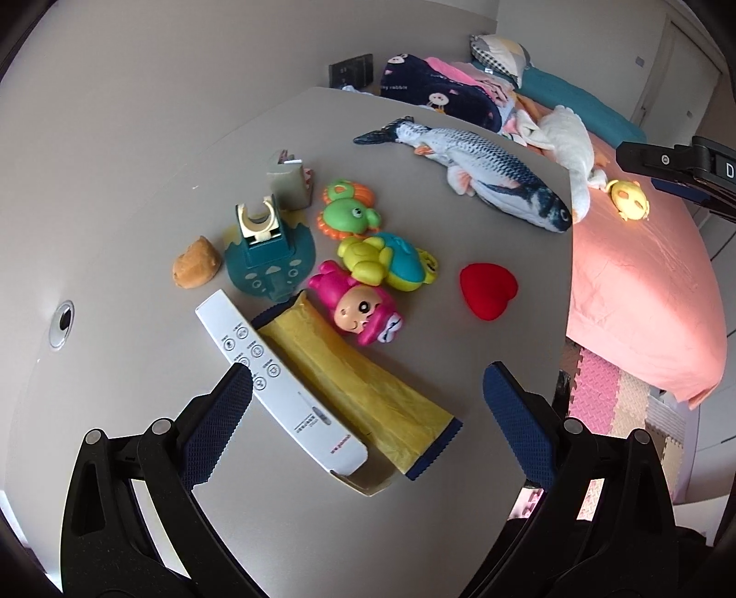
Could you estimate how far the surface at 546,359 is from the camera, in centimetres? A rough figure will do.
Roughly 19 centimetres.
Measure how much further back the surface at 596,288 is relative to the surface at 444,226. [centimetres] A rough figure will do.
Roughly 47 centimetres.
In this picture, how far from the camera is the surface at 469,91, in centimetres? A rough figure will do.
Roughly 50 centimetres.
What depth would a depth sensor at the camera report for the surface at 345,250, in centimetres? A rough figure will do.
Roughly 19 centimetres.
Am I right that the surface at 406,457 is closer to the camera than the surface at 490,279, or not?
Yes.
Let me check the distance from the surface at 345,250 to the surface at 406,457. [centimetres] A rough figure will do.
Roughly 14 centimetres.
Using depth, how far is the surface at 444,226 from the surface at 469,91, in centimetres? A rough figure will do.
Roughly 49 centimetres.
